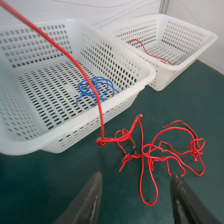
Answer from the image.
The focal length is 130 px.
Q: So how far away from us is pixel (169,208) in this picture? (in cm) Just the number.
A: 19.4
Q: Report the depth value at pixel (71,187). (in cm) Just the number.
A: 22.3
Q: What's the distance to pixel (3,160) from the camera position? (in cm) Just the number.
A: 25.7
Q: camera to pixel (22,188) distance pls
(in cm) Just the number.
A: 22.8
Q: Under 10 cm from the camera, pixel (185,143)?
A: No
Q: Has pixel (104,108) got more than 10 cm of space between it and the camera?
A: Yes
